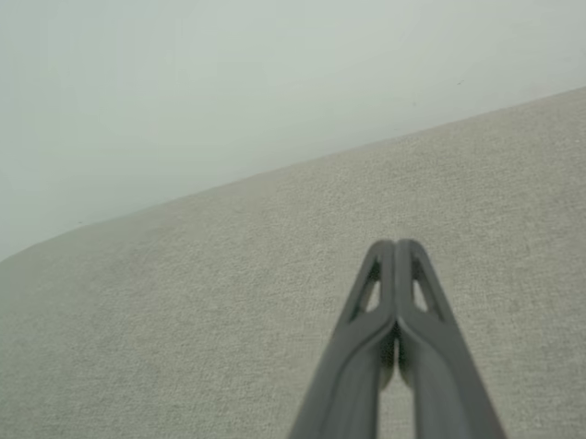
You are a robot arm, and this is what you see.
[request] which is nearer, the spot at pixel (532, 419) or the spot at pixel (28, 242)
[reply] The spot at pixel (532, 419) is the nearer one.
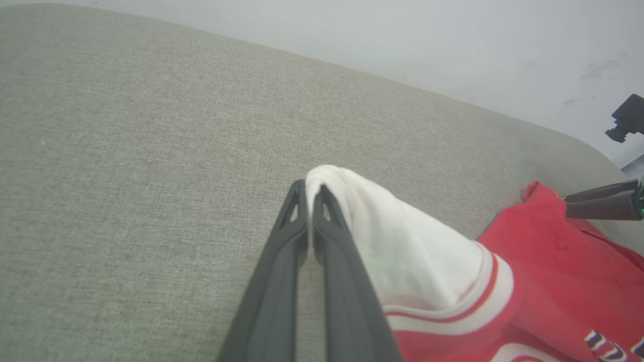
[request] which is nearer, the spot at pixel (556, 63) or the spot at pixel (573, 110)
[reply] The spot at pixel (556, 63) is the nearer one.
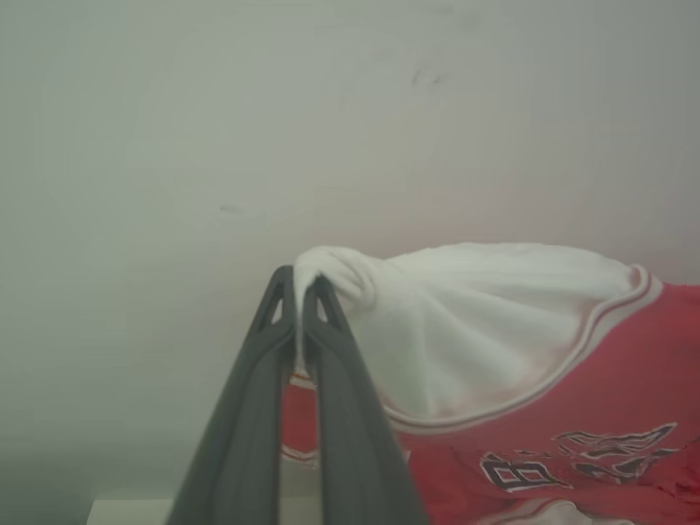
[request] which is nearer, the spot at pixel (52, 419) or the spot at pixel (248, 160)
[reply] The spot at pixel (248, 160) is the nearer one.
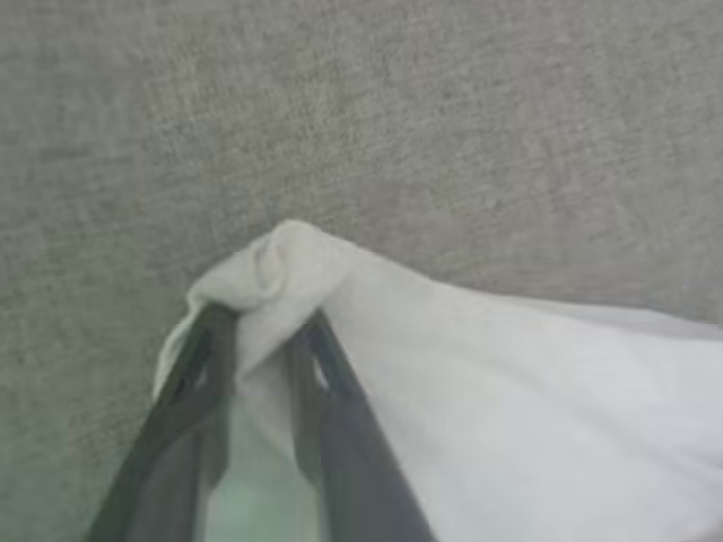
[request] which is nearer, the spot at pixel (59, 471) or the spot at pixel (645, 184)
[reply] The spot at pixel (59, 471) is the nearer one.
